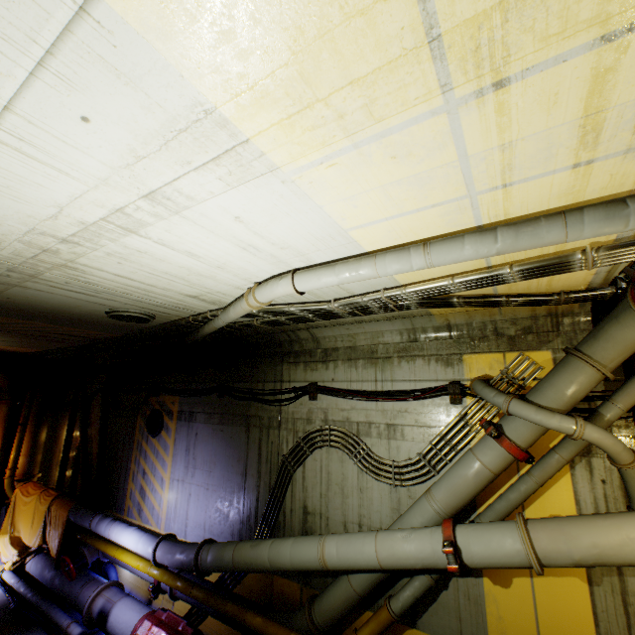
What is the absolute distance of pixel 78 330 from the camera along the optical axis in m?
7.87

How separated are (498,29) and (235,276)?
3.34 meters

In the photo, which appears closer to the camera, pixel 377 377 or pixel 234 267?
pixel 234 267

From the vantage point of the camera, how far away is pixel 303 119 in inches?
67.9

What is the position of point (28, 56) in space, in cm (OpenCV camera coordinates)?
(-129, -117, 142)

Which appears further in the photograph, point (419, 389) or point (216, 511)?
point (216, 511)

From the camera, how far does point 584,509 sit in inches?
177

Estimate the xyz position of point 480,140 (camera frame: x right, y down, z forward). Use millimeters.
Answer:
(949, -1030, 1847)

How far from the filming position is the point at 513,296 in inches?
176

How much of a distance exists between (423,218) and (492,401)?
342 cm

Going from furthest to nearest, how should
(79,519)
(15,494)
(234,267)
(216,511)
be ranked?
(15,494) → (79,519) → (216,511) → (234,267)

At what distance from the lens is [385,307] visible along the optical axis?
4.91 meters

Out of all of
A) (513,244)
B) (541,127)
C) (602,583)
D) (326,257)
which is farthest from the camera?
(602,583)

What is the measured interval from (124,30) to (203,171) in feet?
2.79

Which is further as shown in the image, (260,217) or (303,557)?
(303,557)

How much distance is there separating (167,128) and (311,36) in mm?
956

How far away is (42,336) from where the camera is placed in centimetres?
882

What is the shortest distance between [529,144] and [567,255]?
1753 millimetres

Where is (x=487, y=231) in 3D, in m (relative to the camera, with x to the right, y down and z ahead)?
(1.42, -0.72, 2.65)

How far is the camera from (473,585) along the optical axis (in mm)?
4984

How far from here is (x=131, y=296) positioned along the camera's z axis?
4.95 m

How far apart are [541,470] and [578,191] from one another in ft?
13.3

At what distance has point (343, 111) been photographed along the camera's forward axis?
167 centimetres
